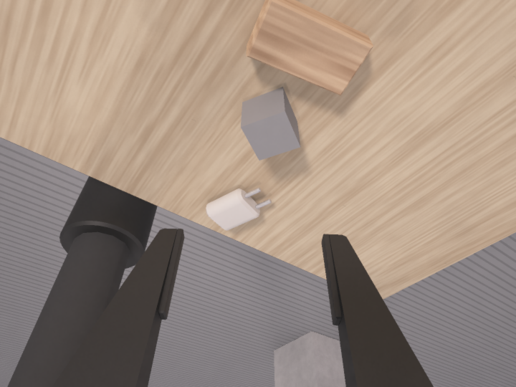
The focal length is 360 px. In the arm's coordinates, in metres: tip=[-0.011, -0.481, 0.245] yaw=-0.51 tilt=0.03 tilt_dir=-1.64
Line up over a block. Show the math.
Block: pixel (307, 44)
Where the gripper would land: (256, 52)
Gap right in the picture ≈ 0.034 m
Gap up in the picture ≈ 0.015 m
Picture right, in the arm's axes = (cos(yaw), sin(yaw)) = (cos(-0.51), sin(-0.51)) = (0.873, -0.488)
Picture up, in the arm's axes = (-sin(yaw), cos(yaw)) = (0.488, 0.873)
Move = gap right × picture right + gap up × picture up = 0.034 × (0.873, -0.488) + 0.015 × (0.488, 0.873) = (0.037, -0.003) m
Target = tip + move = (-0.011, -0.481) + (0.037, -0.003) = (0.026, -0.484) m
Length of the move = √(0.037² + (-0.003)²) = 0.037 m
Lined up before the move (within 0.02 m)? 0.037 ≥ 0.02, so no
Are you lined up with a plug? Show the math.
Plug: pixel (235, 208)
Where the gripper would land: (256, 52)
Gap right in the picture ≈ -0.016 m
Gap up in the picture ≈ -0.149 m
Picture right, in the arm's axes = (cos(yaw), sin(yaw)) = (cos(-0.51), sin(-0.51)) = (0.873, -0.488)
Picture up, in the arm's axes = (-sin(yaw), cos(yaw)) = (0.488, 0.873)
Move = gap right × picture right + gap up × picture up = -0.016 × (0.873, -0.488) + (-0.149) × (0.488, 0.873) = (-0.087, -0.122) m
Target = tip + move = (-0.011, -0.481) + (-0.087, -0.122) = (-0.098, -0.603) m
Length of the move = √((-0.087)² + (-0.122)²) = 0.150 m
Lined up (within 0.02 m)? 0.150 ≥ 0.02, so no
